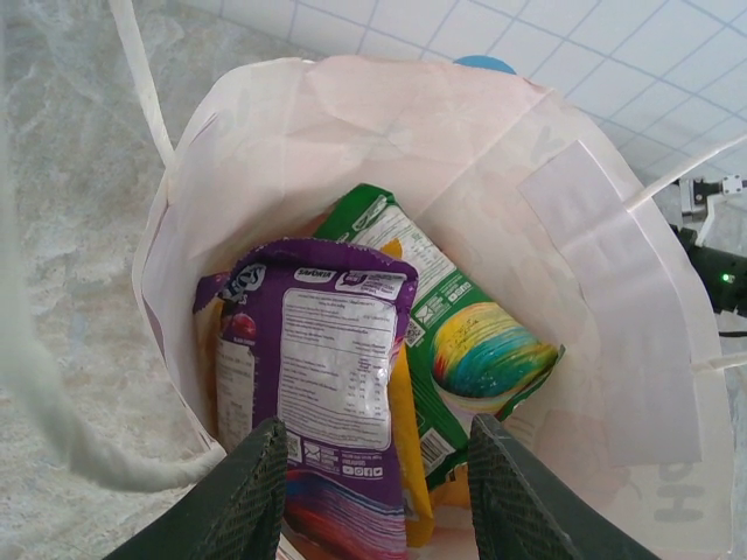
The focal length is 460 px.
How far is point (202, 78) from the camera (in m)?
0.442
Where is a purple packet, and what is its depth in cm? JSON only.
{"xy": [315, 317], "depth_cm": 19.4}
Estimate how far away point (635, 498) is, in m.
0.181
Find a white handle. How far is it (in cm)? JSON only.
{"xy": [128, 29], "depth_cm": 43.1}
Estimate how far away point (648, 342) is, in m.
0.199
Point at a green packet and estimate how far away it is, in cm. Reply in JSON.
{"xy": [475, 362], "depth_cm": 23.8}
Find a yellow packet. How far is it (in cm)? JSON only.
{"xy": [418, 512], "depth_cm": 21.7}
